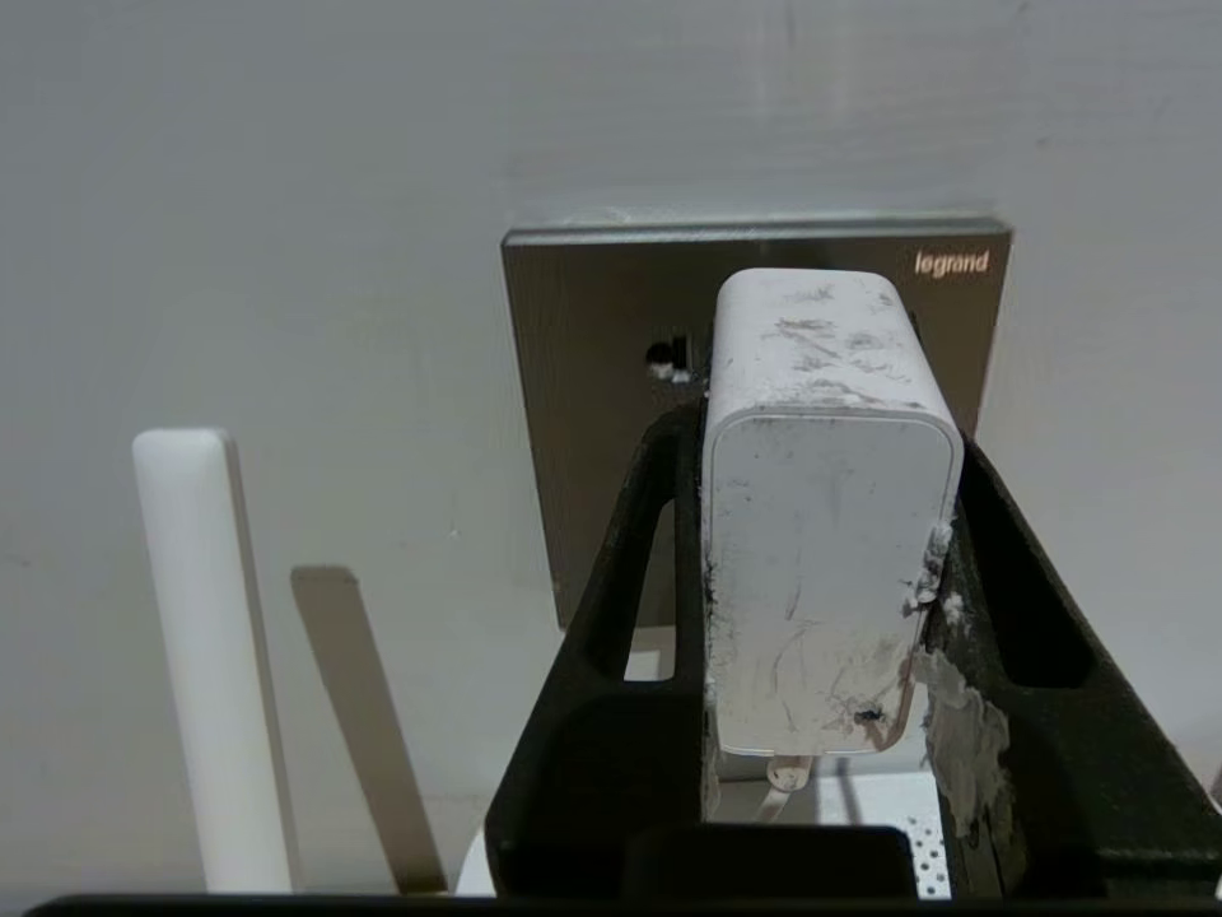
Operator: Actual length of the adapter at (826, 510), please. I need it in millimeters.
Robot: around 77 mm
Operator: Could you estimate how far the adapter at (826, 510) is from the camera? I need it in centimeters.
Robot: around 10.7 cm
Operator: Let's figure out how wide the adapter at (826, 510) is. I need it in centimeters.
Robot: around 3.3 cm
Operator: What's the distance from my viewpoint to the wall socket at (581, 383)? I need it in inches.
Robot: around 6.2 in
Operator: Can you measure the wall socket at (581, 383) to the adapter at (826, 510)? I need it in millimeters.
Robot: around 67 mm
